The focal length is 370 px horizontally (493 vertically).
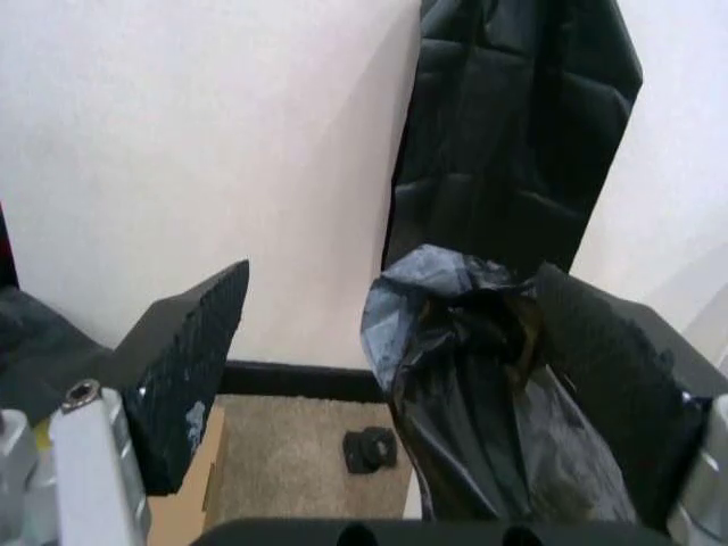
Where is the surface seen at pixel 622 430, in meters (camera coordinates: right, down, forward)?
(0.059, 0.027, 0.084)

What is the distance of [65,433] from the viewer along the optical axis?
0.210 ft

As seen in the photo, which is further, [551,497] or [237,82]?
[237,82]

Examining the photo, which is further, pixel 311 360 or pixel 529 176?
pixel 311 360

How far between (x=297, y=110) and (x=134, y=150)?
20.4cm

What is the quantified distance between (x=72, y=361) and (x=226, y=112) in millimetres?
305

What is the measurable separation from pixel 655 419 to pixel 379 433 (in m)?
0.565

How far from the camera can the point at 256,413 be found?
0.591 metres

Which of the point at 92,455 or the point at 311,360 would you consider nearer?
the point at 92,455

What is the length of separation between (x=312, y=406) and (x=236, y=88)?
15.18 inches

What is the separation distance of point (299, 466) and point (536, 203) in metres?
0.440

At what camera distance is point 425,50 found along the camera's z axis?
15.34 inches

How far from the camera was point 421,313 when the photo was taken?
1.173 ft

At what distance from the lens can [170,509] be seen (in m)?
0.405

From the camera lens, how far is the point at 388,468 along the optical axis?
1.894 ft

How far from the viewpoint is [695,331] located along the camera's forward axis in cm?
70.8

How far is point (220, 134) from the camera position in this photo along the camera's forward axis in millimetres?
459

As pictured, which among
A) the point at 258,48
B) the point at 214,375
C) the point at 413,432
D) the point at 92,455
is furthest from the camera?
the point at 258,48

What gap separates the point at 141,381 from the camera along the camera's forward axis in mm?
73

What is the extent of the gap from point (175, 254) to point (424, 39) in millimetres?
384

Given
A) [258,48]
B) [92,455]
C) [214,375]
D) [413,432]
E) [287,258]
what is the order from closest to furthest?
[92,455]
[214,375]
[413,432]
[258,48]
[287,258]

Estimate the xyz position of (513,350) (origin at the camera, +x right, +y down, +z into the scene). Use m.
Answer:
(0.140, 0.054, 0.348)

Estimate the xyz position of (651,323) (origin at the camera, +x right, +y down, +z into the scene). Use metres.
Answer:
(0.066, 0.008, 0.085)
